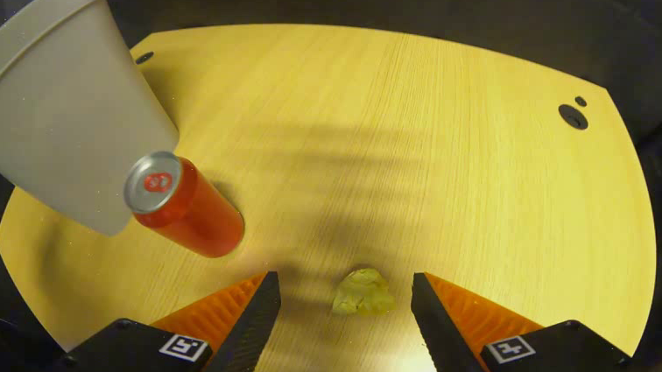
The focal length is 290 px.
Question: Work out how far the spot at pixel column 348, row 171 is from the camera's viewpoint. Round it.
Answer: Estimated at 31 cm.

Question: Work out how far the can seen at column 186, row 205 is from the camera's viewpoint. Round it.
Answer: Estimated at 16 cm.

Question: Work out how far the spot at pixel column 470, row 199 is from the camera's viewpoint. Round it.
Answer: Estimated at 27 cm.

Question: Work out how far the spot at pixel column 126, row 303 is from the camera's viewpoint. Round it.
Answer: Estimated at 22 cm.

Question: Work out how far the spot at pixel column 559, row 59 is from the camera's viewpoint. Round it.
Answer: Estimated at 37 cm.

